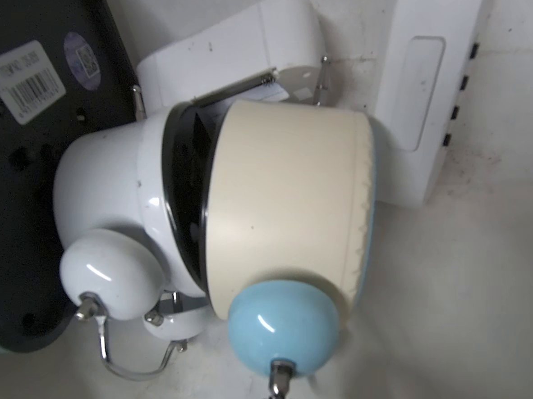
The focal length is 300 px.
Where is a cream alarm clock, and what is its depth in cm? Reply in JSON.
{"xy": [287, 192], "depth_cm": 9.5}
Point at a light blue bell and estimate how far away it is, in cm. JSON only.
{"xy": [283, 329], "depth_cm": 8.7}
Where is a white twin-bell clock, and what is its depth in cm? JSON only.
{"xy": [105, 192], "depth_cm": 10.9}
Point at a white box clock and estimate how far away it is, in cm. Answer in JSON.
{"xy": [419, 109], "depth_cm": 12.4}
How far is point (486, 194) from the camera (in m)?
0.155
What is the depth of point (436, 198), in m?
0.156
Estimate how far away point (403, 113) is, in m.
0.126
